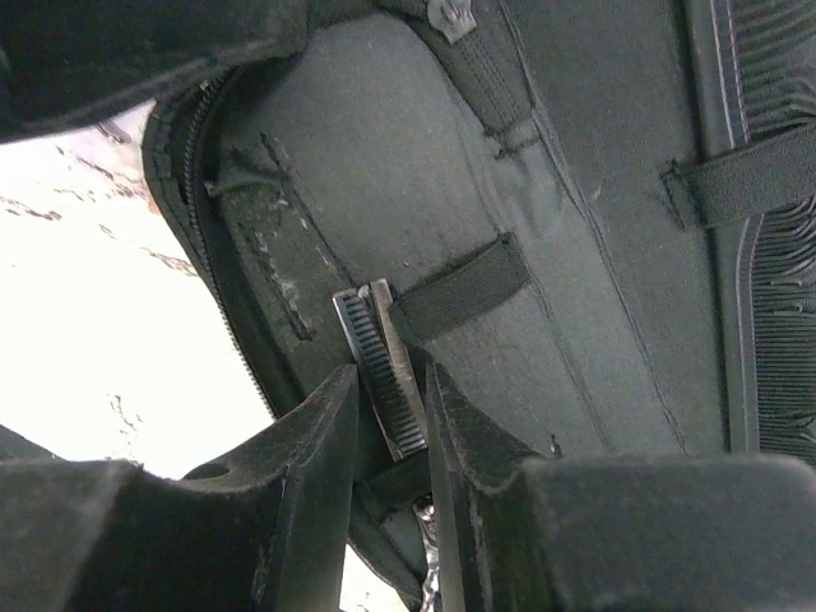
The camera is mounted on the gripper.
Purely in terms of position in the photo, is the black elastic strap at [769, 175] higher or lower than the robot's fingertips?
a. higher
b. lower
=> a
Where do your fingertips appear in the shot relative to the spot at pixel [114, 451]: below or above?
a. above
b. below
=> a
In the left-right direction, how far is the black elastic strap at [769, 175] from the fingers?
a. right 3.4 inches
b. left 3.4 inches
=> a
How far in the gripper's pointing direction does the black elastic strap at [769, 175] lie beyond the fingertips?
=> 0.5 inches
